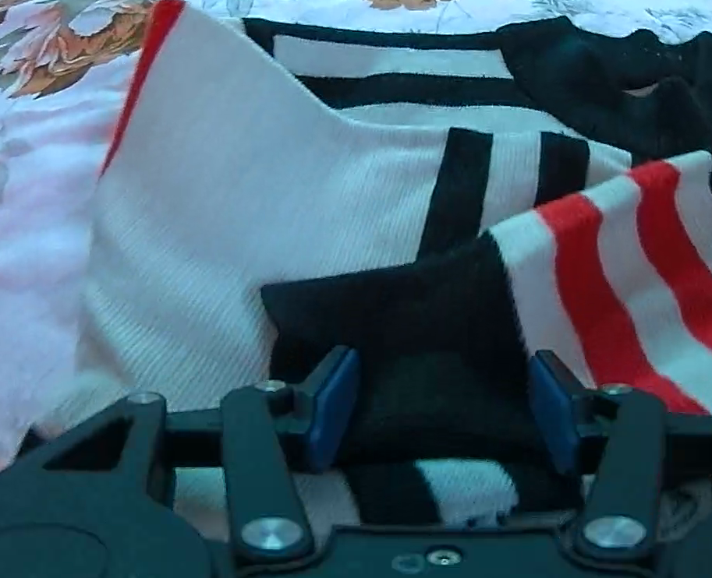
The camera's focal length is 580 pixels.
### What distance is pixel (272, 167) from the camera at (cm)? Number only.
19.7

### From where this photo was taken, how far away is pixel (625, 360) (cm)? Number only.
15.3

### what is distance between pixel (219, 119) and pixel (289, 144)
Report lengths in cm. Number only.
2.7

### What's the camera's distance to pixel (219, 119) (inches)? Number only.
7.6

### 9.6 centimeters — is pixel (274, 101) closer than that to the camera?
No.

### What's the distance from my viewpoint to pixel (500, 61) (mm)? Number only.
254

